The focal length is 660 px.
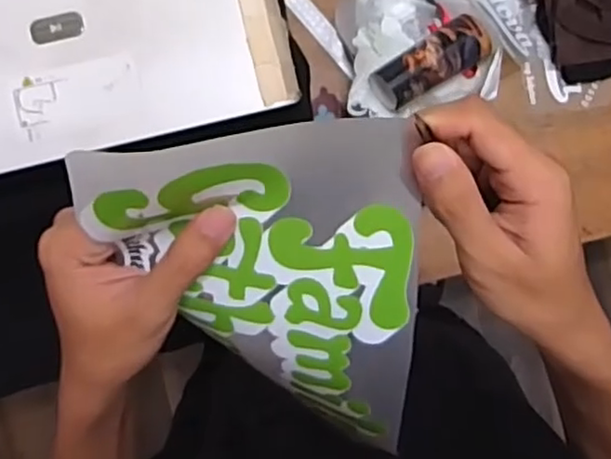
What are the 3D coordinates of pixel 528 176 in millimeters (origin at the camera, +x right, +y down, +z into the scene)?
(92, -22, 266)

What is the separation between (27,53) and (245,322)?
0.421m

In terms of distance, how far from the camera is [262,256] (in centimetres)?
30.9

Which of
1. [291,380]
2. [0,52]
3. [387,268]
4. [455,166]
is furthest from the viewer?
[0,52]

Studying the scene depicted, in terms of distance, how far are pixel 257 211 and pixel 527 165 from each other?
120mm

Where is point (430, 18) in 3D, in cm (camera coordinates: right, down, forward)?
(15.0, -25.3, 76.8)

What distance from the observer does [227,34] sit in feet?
2.022

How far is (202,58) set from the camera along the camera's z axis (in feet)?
2.026

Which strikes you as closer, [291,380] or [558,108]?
[291,380]

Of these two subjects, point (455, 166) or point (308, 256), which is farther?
point (308, 256)

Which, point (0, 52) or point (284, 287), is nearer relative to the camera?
point (284, 287)

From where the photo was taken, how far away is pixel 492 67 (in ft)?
2.441

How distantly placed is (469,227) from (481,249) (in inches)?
0.46

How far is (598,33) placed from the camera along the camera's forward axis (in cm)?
76.0

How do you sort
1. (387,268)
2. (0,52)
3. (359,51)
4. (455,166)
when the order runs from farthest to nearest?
(359,51), (0,52), (387,268), (455,166)

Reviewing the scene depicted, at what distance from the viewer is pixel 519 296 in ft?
0.941

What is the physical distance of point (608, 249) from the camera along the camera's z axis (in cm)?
158.0

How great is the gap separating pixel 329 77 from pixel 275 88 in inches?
7.30

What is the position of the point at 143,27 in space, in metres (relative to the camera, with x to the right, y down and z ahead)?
(-0.153, -0.191, 0.616)

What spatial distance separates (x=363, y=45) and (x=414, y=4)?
9.4 cm

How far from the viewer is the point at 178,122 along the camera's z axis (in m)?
0.619

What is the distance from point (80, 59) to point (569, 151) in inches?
22.17

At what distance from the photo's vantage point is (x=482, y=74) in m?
0.776
